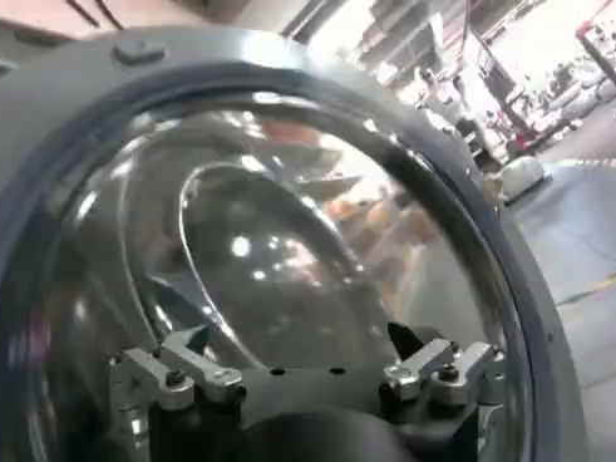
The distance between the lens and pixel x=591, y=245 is 176 cm.
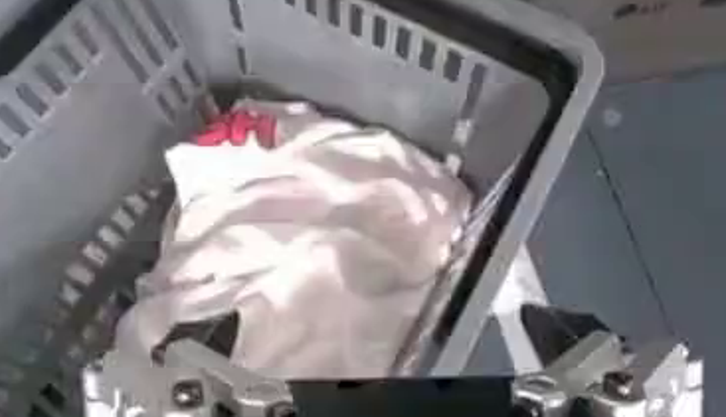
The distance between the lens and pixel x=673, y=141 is 58 cm.
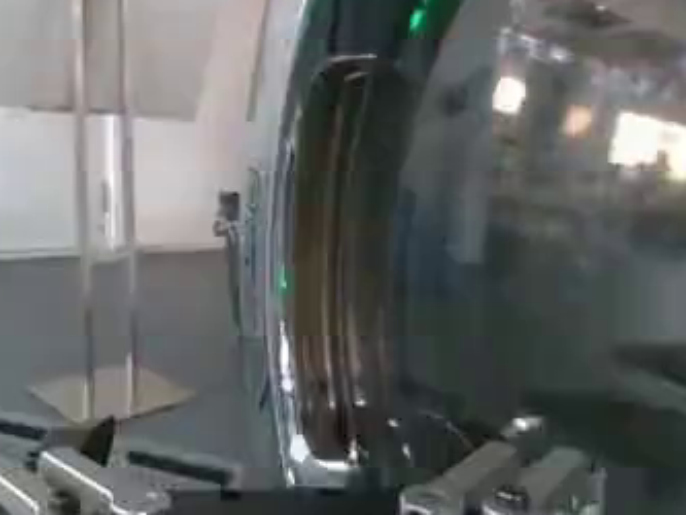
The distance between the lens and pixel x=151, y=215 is 328 cm.
